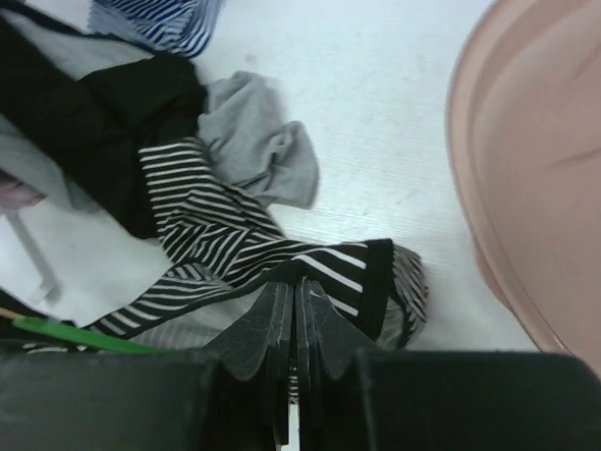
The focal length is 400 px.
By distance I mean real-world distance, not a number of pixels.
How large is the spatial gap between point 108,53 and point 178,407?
0.564 meters

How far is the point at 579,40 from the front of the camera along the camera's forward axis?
36.5 centimetres

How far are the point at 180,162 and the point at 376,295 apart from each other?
31.9cm

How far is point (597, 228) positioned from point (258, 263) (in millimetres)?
320

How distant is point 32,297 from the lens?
53.5 cm

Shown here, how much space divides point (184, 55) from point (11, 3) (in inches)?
8.83

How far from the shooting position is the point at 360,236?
0.432 meters

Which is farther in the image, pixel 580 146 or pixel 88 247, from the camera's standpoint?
pixel 88 247

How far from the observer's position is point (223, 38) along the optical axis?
54.2cm

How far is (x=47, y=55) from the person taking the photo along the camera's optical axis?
448 mm

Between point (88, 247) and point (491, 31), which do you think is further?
point (88, 247)

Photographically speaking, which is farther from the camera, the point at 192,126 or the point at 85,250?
the point at 85,250

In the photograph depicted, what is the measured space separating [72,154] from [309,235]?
287 millimetres

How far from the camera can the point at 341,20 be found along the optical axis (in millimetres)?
490

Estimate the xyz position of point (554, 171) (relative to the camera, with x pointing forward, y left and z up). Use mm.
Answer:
(381, -242, 51)

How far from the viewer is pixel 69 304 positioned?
1.771 ft

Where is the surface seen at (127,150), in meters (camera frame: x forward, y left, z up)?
(0.464, 0.201, 0.088)

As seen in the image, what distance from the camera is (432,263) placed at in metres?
0.403

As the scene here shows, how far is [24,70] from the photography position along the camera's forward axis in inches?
16.20

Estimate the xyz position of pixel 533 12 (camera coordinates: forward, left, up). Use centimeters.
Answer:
(33.5, -19.5, 17.8)

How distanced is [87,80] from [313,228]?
1.008 feet

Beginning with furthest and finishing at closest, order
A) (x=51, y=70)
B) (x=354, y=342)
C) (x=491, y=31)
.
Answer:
(x=51, y=70) → (x=491, y=31) → (x=354, y=342)

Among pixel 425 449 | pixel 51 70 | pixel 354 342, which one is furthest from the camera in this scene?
pixel 51 70
